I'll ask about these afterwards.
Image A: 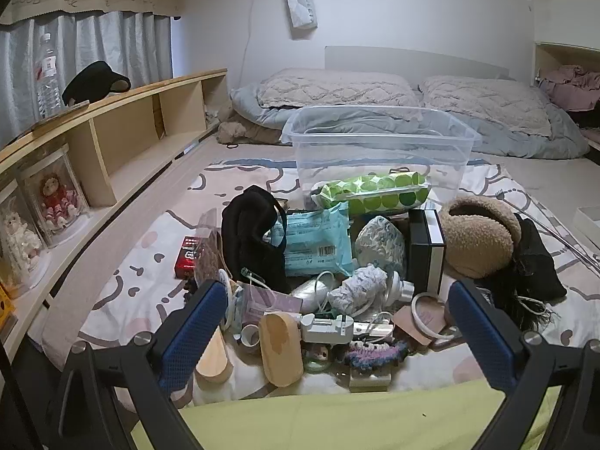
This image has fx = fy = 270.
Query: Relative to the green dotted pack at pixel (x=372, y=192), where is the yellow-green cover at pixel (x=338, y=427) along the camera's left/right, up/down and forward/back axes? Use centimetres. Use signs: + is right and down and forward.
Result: (-5.2, 21.3, -21.6)
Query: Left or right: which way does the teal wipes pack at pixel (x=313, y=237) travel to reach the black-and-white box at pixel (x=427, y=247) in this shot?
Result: right
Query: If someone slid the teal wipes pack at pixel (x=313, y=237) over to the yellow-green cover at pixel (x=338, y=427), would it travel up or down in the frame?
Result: down
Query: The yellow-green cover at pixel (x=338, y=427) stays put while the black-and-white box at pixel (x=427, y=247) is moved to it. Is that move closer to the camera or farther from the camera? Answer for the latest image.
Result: closer
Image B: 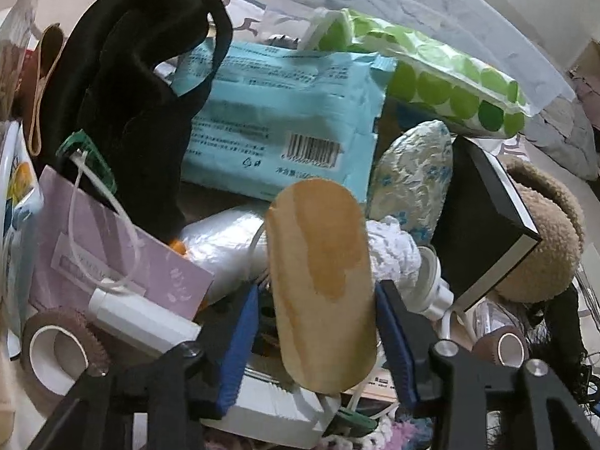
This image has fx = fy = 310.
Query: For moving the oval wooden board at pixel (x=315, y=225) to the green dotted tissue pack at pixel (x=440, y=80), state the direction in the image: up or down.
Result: up
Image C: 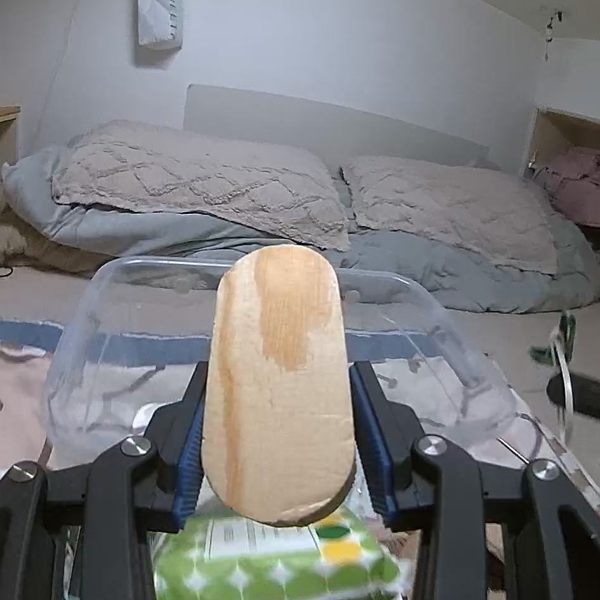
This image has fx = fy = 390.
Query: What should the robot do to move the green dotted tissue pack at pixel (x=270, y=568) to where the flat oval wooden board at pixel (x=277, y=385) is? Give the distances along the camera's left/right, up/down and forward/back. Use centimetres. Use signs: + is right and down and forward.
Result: (0.6, -15.2, -9.1)
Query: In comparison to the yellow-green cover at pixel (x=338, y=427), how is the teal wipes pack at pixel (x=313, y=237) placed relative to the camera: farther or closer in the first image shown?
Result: farther
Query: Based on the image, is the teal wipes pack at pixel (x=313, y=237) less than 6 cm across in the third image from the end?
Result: no
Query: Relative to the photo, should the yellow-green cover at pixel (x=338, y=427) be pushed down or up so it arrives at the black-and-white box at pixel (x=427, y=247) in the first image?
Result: up
